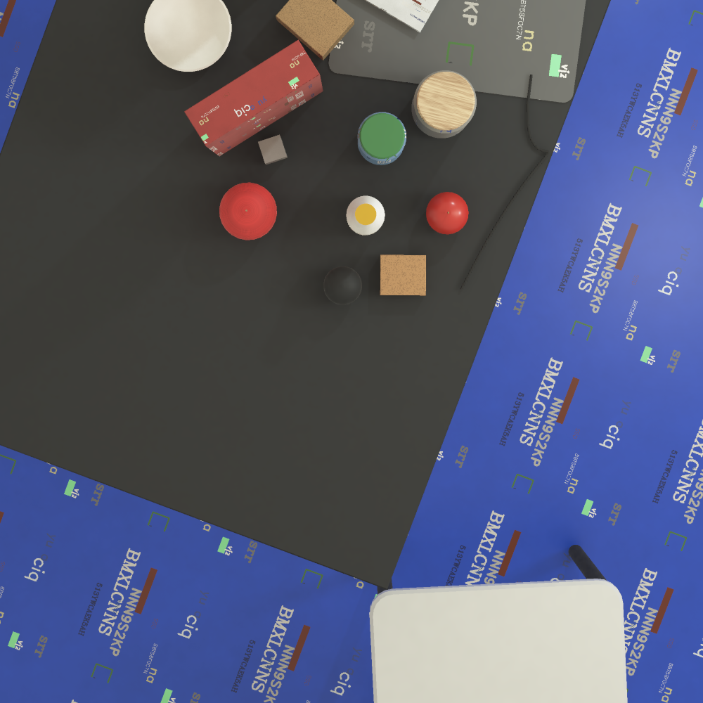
Report the depth value at the box at 256,99.
The depth is 2.59 m.
Less than 1 m from the camera: is that where the bottle at 365,215 is?
No
Of pixel 207,546 and pixel 444,207, which sits deeper in the scene?
The more distant is pixel 207,546.
Depth reading at the block at 273,150?
Around 2.82 m.
how much further back is pixel 646,600 compared to pixel 434,203
Roughly 1.00 m farther from the camera.
Judging from the image, how far is the bottle at 365,215 from pixel 557,190?
That's roughly 1.14 m.
farther from camera: pixel 235,445 or pixel 557,190?
Farther: pixel 557,190
